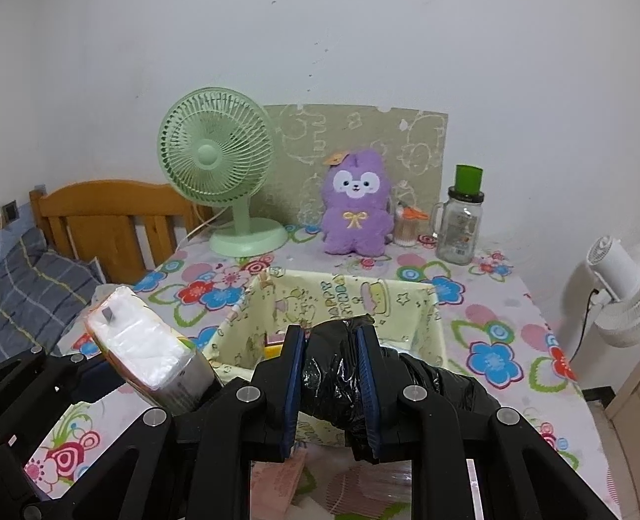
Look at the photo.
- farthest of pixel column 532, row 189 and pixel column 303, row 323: Pixel column 532, row 189
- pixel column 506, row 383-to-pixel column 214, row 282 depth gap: 8.4 inches
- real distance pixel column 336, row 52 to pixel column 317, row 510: 28.7 inches
